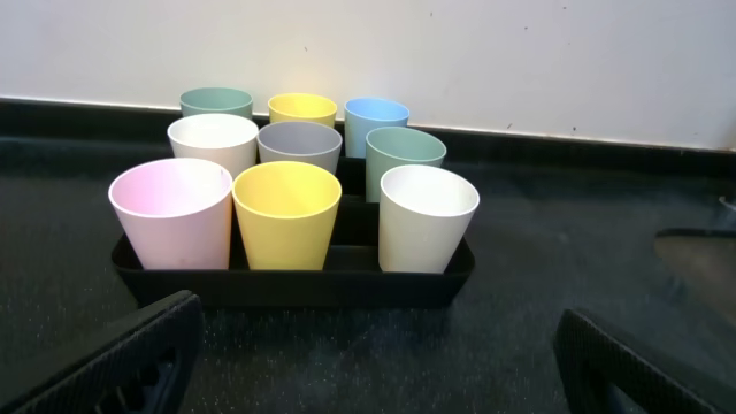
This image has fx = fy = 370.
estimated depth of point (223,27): 41 cm
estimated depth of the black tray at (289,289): 26 cm
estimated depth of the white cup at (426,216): 25 cm
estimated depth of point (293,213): 30 cm
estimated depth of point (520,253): 37 cm
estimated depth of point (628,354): 7 cm
